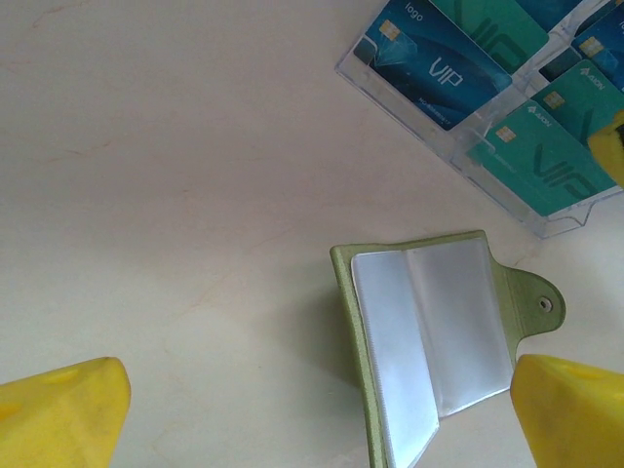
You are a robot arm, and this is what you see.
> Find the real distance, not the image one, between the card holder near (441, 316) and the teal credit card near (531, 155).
~12.9 cm
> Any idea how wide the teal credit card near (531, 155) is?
~5.2 cm
